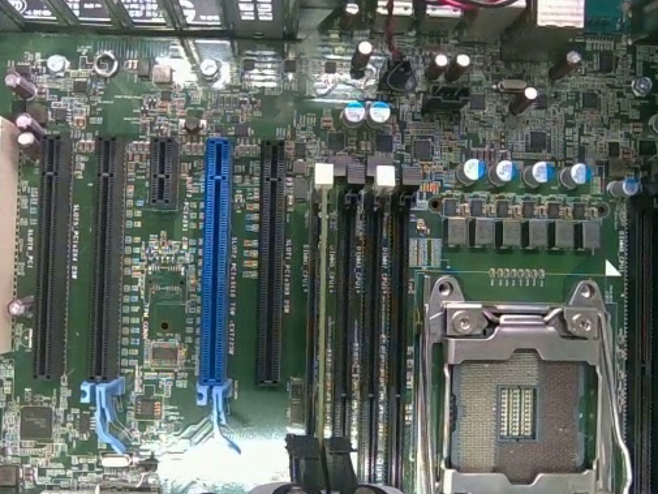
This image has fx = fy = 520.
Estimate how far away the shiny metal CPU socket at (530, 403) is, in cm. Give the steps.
Actual span: about 6.8 cm
Edge pixels: (443, 413), (615, 394)
Span in pixels = sqrt((615 - 443)^2 + (413 - 394)^2) = 173 px
Depth = focal length * actual span / span in pixels = 520 * 6.8 / 173 = 20.4 cm
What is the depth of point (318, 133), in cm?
20.0
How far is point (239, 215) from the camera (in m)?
0.199
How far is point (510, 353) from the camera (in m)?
0.192
